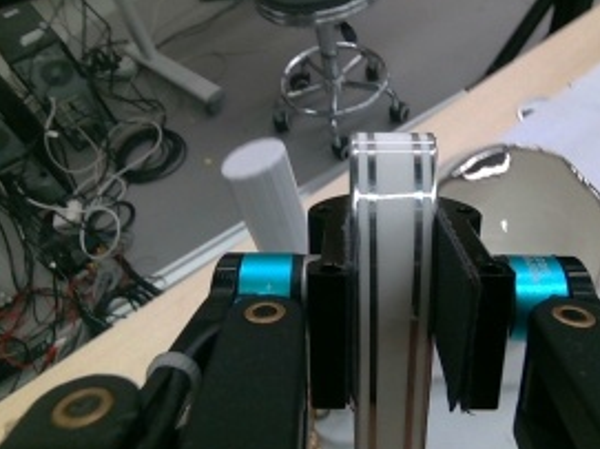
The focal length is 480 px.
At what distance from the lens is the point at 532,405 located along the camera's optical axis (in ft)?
0.232

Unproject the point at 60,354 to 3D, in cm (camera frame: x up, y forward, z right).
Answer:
(-29.7, 114.9, -54.1)

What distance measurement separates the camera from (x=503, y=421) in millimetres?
318

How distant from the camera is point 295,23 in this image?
1058 millimetres

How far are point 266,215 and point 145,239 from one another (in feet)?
4.101

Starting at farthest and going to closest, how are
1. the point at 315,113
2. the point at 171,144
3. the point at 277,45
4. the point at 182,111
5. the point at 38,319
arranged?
the point at 277,45
the point at 182,111
the point at 171,144
the point at 315,113
the point at 38,319

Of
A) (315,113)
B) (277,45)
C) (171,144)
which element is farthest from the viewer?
(277,45)

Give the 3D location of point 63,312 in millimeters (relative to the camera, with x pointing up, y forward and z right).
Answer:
(-212, 1212, -566)

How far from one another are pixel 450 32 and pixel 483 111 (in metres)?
1.304

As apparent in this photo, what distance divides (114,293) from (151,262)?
121mm

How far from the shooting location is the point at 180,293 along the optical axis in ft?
1.499

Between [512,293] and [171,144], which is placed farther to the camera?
[171,144]

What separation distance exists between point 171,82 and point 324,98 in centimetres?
55.6

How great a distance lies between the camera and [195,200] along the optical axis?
1382 millimetres

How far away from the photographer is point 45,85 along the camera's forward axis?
1425mm

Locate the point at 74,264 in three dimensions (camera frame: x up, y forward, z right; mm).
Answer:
(-102, 1294, -578)

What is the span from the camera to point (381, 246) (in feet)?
0.290

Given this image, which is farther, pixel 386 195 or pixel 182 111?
pixel 182 111

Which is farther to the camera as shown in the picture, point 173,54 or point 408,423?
point 173,54

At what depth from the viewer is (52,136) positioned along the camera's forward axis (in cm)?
142.2

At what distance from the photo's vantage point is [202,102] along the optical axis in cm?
159.1

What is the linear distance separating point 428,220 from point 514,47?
1455 millimetres

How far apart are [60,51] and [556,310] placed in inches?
63.21
